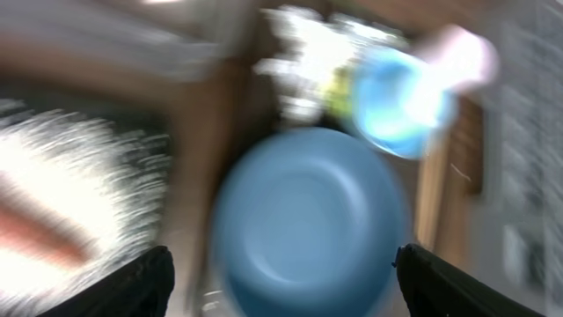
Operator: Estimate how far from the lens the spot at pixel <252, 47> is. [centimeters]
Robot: 30.5 centimeters.
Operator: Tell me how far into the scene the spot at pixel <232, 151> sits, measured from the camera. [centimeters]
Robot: 28.9 centimeters.
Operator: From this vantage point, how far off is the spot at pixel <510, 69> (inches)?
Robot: 15.8 inches.
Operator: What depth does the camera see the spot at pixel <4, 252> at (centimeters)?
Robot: 21.5 centimeters.
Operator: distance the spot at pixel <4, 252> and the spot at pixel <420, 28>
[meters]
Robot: 0.520 meters.
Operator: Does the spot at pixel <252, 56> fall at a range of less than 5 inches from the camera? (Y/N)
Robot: N.
